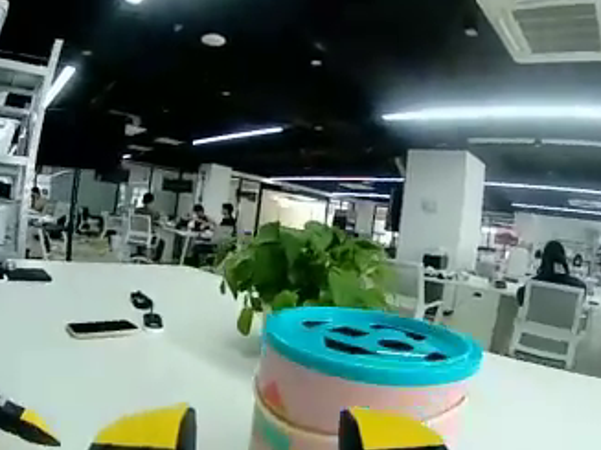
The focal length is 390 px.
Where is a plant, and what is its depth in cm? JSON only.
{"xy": [289, 267], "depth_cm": 69.7}
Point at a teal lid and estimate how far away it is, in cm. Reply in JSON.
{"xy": [412, 340], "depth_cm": 33.2}
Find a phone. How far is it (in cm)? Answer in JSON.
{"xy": [81, 329], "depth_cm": 77.1}
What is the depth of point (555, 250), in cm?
210.9
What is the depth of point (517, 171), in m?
4.95
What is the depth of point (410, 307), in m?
2.99
